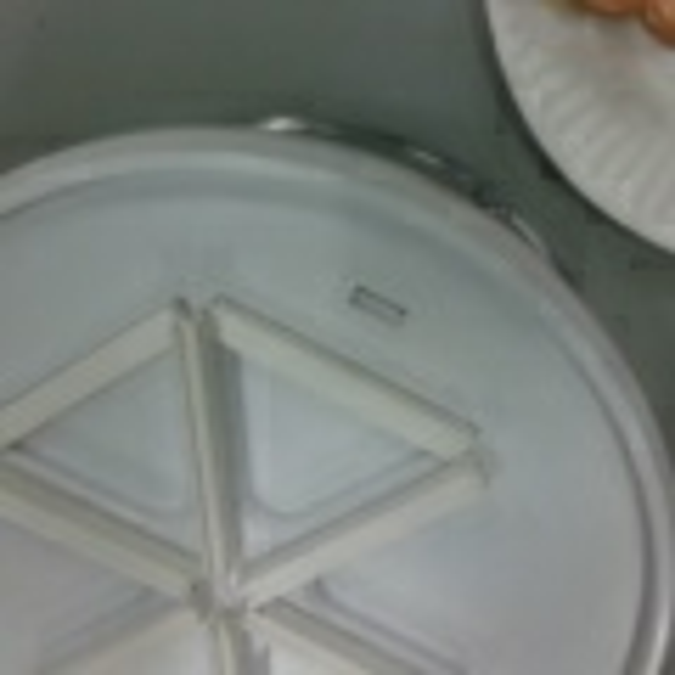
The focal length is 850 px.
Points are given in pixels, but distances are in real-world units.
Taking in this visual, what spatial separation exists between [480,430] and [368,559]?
59 mm

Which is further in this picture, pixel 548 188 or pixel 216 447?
pixel 548 188

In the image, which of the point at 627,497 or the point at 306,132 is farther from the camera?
the point at 306,132

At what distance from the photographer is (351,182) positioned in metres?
0.222

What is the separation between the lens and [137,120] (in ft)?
1.042

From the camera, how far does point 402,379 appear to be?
24.8cm

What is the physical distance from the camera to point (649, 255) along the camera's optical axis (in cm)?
31.3

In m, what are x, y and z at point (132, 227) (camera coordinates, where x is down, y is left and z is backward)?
(-0.039, 0.066, -0.242)

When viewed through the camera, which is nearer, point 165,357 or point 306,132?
point 165,357

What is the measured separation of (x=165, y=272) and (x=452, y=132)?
121mm

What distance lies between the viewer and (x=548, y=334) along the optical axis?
0.757 ft

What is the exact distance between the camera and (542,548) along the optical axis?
0.852ft

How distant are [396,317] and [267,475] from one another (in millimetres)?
65

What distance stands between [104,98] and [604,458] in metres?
0.218

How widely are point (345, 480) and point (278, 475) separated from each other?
0.021 metres

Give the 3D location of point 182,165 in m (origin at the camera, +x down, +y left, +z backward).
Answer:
(-0.052, 0.048, -0.226)

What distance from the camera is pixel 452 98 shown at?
0.301 m

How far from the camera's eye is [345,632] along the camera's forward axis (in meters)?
0.280

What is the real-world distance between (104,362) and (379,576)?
109 mm

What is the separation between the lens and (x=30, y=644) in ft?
0.935

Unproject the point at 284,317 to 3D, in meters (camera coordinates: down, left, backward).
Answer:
(-0.013, 0.024, -0.247)
